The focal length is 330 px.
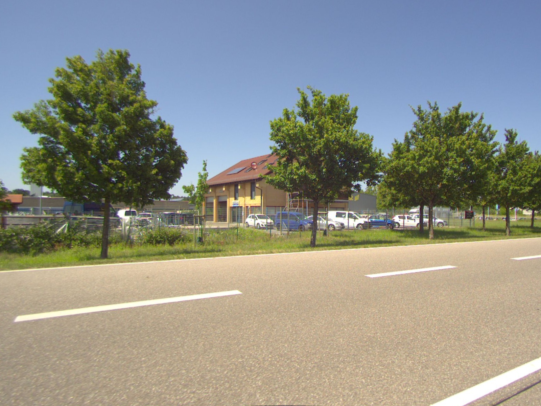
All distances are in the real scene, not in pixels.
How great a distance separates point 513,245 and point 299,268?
10.1 m

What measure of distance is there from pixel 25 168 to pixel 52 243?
6.62 metres

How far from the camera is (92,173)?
37.9 feet

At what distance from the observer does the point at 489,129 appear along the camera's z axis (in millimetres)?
20802

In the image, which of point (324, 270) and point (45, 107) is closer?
point (324, 270)

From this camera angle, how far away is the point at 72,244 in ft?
58.0

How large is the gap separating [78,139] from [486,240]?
16822 mm

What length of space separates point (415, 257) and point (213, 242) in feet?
42.1

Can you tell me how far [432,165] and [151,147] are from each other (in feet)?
52.5

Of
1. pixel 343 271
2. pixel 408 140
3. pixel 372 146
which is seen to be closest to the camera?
pixel 343 271

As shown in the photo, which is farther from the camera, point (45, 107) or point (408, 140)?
point (408, 140)

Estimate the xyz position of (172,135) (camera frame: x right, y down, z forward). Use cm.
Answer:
(-391, -259, 1359)

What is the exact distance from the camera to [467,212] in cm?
3988

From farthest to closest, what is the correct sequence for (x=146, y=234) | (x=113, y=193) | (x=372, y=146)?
(x=146, y=234), (x=372, y=146), (x=113, y=193)

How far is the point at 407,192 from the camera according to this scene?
23047mm

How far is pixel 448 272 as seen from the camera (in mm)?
7345

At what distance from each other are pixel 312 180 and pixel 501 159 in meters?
19.6

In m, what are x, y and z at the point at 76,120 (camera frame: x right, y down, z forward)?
(-6.45, -2.64, 11.42)

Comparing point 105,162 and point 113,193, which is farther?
point 113,193

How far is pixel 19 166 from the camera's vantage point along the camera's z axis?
40.9ft

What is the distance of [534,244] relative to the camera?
1304 centimetres

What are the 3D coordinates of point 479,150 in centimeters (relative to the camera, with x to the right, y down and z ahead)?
(1259, -305, 1949)

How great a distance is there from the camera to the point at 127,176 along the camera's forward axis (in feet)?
39.2
